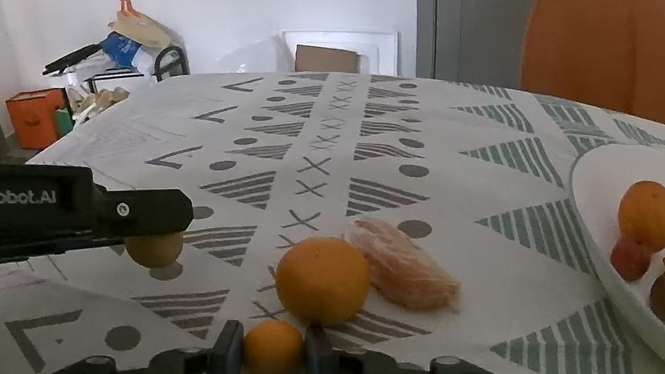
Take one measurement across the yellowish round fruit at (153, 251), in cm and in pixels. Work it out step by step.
Real span ≈ 2.5 cm
Edge pixels: (128, 254), (182, 249)
Span in pixels = √((182 − 128)² + (254 − 249)²) = 54 px
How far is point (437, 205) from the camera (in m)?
0.233
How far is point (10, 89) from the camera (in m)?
2.150
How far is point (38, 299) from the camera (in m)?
0.205
